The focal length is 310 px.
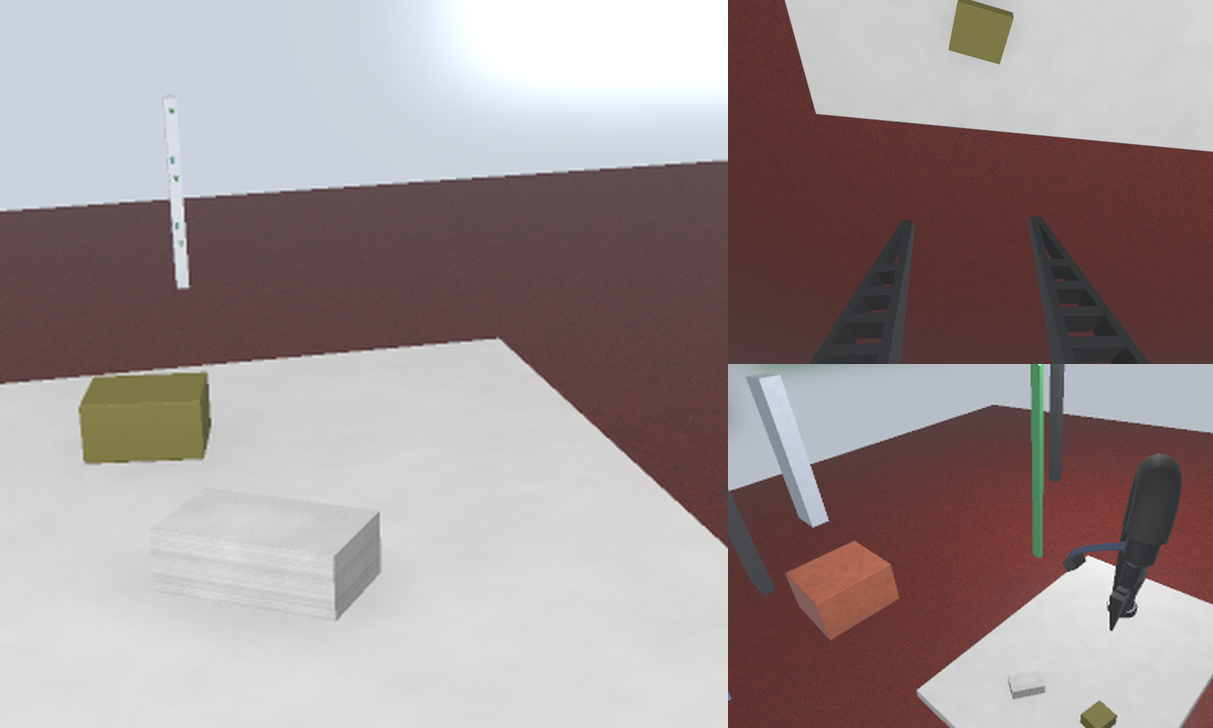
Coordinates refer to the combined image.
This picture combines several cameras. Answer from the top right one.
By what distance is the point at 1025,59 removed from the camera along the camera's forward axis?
1.291 feet

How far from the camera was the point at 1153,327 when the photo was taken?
2022 mm

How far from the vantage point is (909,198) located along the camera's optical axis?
1.467 meters

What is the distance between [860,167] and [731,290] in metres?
1.640

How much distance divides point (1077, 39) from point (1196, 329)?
7.864 feet

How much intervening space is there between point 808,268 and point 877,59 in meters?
1.872

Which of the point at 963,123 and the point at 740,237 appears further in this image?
the point at 740,237

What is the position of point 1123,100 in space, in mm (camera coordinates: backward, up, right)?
(-418, 111, 209)

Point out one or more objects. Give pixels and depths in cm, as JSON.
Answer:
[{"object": "block", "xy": [980, 31], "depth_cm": 34.7}]

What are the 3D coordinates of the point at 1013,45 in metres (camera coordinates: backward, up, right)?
(-0.384, 0.172, 0.054)

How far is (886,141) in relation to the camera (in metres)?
1.273

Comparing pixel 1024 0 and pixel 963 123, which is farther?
pixel 963 123

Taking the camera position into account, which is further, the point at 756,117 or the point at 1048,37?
the point at 756,117

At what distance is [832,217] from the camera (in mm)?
1594

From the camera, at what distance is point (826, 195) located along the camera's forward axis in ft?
4.914

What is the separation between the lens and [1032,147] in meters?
1.237

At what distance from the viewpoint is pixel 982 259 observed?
1.714 meters

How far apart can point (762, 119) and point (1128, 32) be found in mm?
1371
